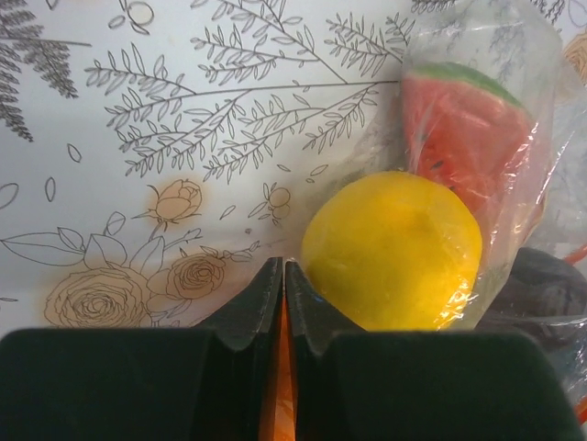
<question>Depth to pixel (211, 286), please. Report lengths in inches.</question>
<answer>Roughly 6.8 in</answer>
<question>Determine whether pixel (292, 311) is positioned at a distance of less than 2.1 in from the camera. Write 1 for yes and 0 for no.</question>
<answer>0</answer>
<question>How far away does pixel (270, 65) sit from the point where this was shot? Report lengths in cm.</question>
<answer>Roughly 13.1 cm</answer>
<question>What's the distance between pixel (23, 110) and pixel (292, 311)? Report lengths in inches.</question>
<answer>Roughly 3.9 in</answer>
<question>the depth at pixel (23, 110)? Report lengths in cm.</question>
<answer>Roughly 10.6 cm</answer>
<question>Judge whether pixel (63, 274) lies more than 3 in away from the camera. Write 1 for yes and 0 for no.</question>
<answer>1</answer>
